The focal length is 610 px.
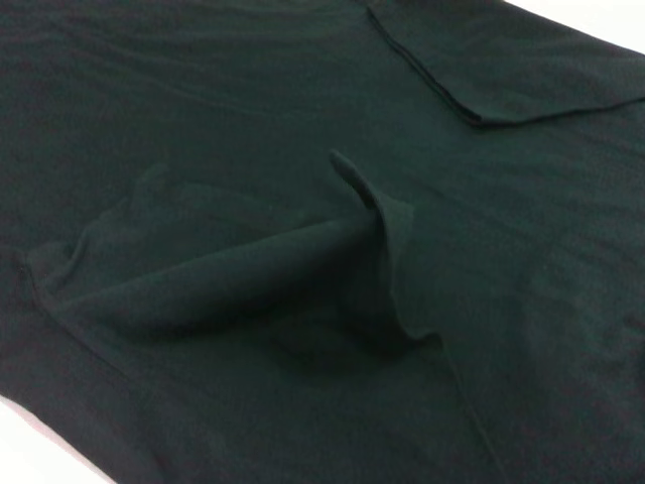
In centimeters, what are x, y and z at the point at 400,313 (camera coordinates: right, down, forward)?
(3.8, 3.0, 27.3)

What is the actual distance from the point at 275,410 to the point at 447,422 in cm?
6.6

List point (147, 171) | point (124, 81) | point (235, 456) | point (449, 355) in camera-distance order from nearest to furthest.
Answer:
1. point (235, 456)
2. point (449, 355)
3. point (147, 171)
4. point (124, 81)

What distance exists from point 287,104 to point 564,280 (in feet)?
0.660

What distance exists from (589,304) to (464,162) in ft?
0.374

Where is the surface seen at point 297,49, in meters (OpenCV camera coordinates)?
(-0.013, -0.142, 0.447)

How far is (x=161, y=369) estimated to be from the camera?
0.817 feet

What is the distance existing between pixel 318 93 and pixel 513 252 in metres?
0.174

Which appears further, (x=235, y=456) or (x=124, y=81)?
(x=124, y=81)

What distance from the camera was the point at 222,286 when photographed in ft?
0.886

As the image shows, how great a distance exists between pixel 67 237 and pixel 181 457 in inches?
5.23

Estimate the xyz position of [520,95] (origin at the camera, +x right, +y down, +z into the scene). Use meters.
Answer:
(0.136, -0.100, 0.411)

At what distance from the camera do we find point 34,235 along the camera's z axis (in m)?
0.300

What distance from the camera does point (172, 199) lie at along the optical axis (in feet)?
1.054

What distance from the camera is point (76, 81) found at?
0.403 meters

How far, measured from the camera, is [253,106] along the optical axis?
15.39 inches

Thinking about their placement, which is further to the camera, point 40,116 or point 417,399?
point 40,116

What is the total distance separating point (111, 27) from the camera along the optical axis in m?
0.457

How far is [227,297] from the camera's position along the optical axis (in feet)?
0.883

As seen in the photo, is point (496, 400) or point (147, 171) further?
point (147, 171)

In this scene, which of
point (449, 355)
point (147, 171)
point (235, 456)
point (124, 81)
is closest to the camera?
point (235, 456)

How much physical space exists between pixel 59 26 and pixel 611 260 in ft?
1.313

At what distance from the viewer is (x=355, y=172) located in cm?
33.7
